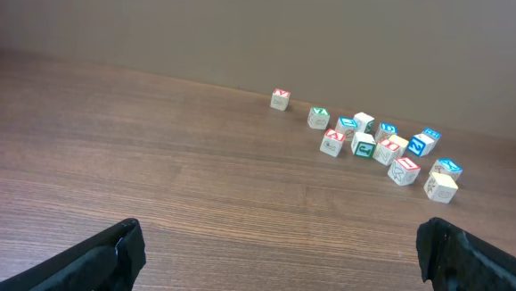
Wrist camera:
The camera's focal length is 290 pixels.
fingertips to the red-lettered cube at 385,155 along approach axis ... 334 mm
left/right shift for the red-lettered cube at 385,155 ... Right by 160 mm
